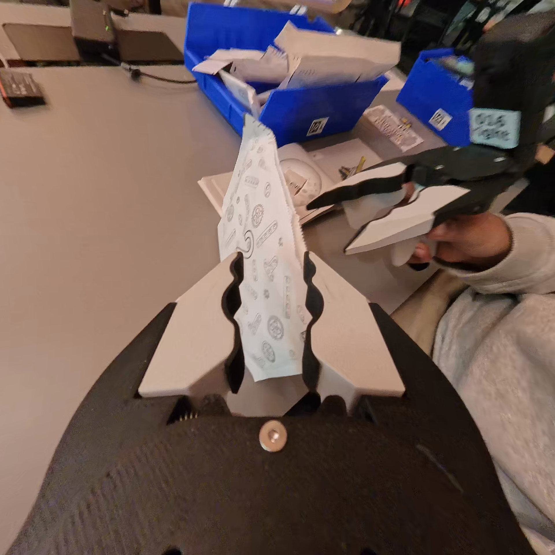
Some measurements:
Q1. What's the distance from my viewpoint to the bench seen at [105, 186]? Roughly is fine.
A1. 29 cm.

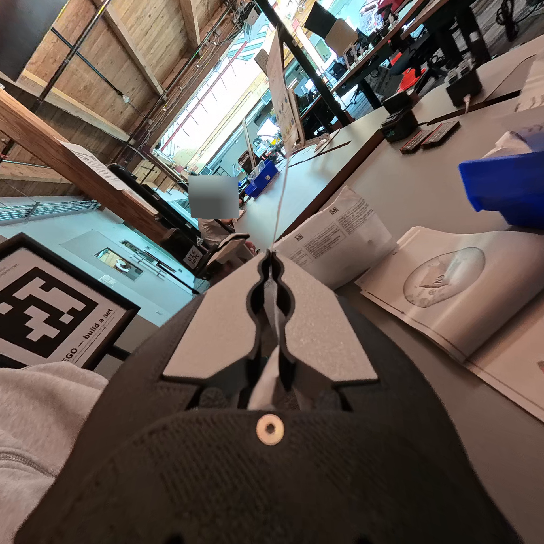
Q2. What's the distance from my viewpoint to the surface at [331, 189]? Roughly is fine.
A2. 73 cm.

